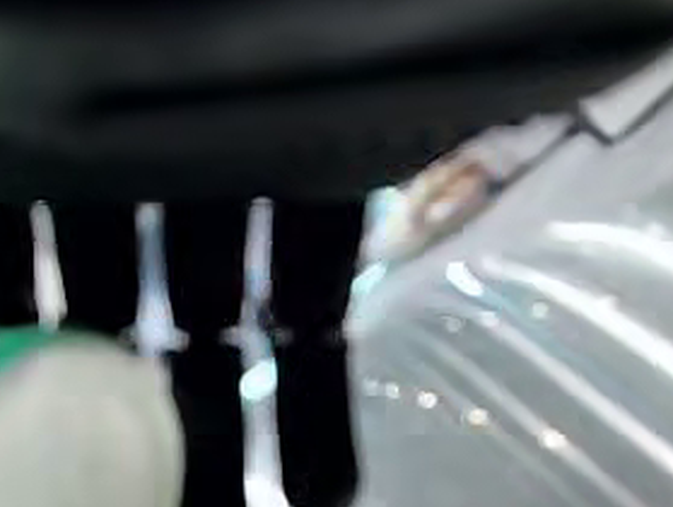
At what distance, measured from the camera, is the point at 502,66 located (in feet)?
0.205

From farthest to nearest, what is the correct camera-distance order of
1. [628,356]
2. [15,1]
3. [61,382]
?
[628,356], [61,382], [15,1]

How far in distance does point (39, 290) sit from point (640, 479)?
0.150 m

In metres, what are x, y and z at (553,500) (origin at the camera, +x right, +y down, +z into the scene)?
(0.054, 0.063, 0.192)

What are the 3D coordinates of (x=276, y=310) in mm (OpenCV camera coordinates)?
(-10, 9, 119)

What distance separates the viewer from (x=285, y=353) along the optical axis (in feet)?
0.385

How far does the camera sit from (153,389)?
10.0 centimetres

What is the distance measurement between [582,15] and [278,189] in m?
0.029

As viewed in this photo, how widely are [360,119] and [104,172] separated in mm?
23

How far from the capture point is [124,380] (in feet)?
0.312

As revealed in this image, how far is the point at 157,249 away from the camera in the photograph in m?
0.107

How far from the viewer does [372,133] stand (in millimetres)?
66

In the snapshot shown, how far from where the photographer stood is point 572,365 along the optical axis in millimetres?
202

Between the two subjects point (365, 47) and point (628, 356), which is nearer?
point (365, 47)

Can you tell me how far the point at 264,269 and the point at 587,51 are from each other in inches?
2.48

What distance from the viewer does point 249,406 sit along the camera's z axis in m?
0.120

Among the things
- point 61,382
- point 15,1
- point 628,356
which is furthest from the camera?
point 628,356

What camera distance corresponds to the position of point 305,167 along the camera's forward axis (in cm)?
7.1

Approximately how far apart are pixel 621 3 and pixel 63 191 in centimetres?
4.8

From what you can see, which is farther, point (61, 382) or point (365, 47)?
point (61, 382)

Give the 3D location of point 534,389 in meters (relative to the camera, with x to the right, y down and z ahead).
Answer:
(0.054, 0.039, 0.215)

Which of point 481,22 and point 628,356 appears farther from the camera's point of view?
point 628,356
